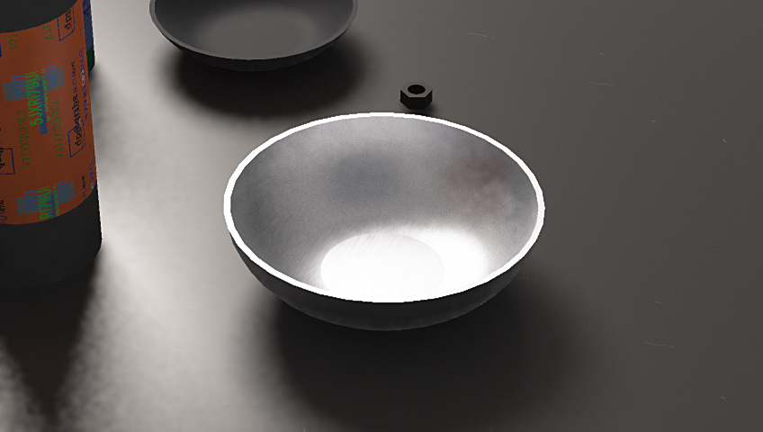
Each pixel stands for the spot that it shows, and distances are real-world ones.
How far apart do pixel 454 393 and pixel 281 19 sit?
0.350m

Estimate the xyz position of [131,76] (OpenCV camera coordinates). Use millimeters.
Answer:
(-146, -82, 1190)

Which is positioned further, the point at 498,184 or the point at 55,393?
the point at 498,184

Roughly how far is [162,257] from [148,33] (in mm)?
223

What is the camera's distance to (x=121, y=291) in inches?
40.49

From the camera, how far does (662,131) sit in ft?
3.776

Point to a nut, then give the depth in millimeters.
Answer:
(416, 95), 1162 millimeters

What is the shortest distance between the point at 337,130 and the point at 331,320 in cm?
13.8

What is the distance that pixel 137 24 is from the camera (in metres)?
1.237

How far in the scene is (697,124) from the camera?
3.797ft

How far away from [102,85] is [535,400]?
359mm

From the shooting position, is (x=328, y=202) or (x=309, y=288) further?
(x=328, y=202)

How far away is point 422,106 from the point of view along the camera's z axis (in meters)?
1.165

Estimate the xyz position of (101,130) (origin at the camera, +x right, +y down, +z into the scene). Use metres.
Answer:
(-0.158, -0.048, 1.145)

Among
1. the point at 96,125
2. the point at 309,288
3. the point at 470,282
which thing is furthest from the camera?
the point at 96,125

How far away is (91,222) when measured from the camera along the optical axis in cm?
103.7

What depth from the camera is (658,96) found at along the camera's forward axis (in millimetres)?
1180

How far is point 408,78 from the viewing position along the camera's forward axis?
3.911ft
